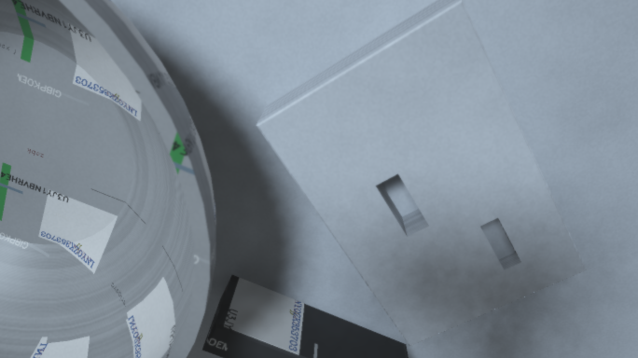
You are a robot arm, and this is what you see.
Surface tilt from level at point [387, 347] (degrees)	90
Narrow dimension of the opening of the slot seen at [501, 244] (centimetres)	0.5
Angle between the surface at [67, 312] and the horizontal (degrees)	48
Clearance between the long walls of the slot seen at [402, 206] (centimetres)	0.7
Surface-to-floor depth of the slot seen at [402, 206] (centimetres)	1.1
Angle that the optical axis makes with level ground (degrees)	66
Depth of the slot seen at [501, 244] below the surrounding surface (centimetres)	0.5
